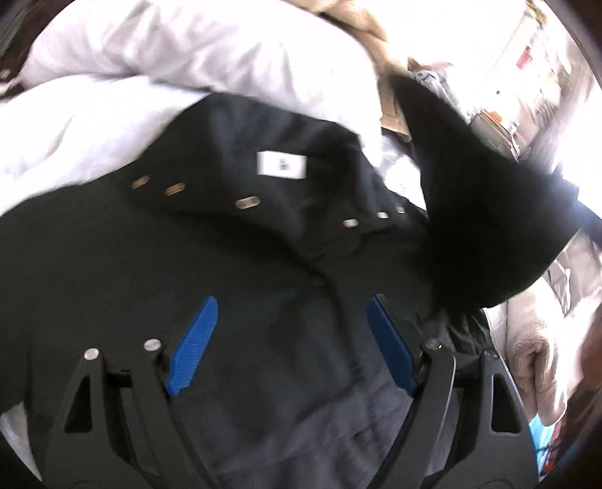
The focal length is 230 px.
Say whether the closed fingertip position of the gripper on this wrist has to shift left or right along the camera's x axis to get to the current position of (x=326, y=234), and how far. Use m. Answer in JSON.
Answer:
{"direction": "right", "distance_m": 0.035}

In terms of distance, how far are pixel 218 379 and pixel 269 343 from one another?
0.167ft

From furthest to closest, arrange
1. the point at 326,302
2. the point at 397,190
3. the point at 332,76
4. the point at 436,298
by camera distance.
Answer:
the point at 397,190, the point at 332,76, the point at 436,298, the point at 326,302

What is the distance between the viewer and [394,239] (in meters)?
0.272

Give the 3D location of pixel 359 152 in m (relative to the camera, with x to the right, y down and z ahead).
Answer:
(0.100, -0.132, 0.315)

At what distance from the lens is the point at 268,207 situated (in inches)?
8.69

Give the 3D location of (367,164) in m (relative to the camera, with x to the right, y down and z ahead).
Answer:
(0.110, -0.113, 0.315)

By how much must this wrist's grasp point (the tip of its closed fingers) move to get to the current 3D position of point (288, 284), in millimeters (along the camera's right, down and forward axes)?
(-3, 1, 67)

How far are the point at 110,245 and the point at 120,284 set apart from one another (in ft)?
0.137

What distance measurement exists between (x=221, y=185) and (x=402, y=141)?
1.798 feet

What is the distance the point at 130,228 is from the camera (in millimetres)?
185

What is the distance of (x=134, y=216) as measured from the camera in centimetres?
19.2

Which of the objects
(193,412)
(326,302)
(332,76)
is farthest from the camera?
(332,76)

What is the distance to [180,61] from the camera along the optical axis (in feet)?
0.872

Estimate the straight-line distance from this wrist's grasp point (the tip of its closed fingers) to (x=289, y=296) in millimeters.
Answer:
61

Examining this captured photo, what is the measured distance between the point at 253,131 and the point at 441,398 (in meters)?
0.328

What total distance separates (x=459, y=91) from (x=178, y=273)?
3.198 feet

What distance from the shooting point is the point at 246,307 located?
0.183m

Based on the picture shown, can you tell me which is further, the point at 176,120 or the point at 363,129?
the point at 363,129

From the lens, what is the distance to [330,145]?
0.320 meters

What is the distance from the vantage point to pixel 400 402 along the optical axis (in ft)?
0.557

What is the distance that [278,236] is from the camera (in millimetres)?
212

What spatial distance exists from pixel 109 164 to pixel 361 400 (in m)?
0.376

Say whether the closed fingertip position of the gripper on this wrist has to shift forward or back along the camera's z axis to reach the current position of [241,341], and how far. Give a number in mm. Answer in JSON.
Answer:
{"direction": "forward", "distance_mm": 39}

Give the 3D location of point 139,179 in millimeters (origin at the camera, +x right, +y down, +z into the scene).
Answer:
(-170, -69, 211)

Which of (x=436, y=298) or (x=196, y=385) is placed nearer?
(x=196, y=385)
